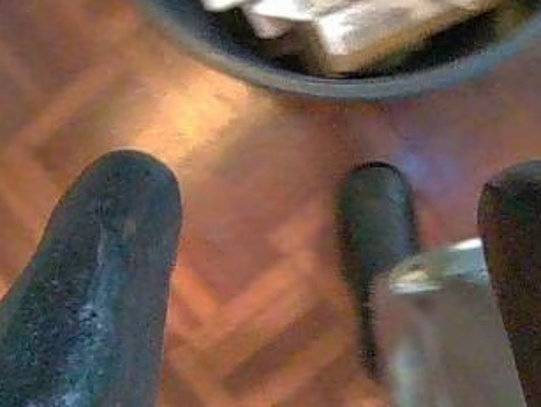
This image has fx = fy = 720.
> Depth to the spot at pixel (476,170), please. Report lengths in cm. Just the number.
61.9
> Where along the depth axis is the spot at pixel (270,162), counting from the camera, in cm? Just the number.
62.5
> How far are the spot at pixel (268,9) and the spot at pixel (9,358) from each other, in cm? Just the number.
42.4
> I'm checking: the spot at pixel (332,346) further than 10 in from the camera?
yes
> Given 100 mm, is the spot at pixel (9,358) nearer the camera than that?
yes
